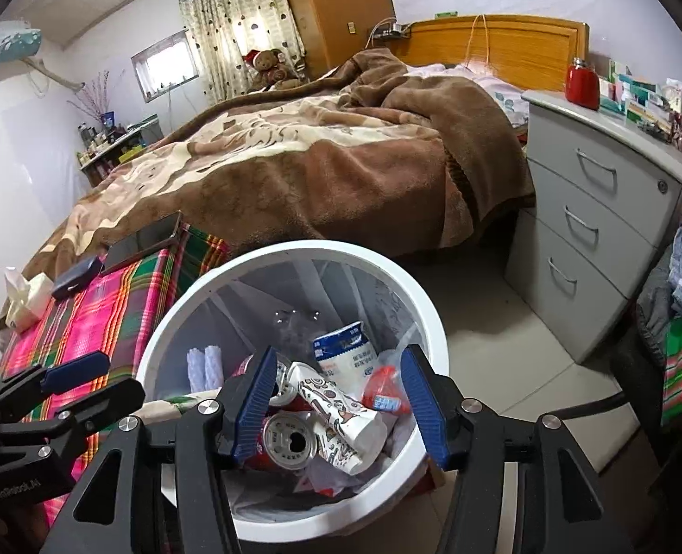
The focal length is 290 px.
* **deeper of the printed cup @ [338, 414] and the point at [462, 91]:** the point at [462, 91]
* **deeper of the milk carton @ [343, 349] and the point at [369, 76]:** the point at [369, 76]
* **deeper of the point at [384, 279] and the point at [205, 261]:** the point at [205, 261]
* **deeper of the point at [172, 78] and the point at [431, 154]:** the point at [172, 78]
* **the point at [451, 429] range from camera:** 6.9 centimetres
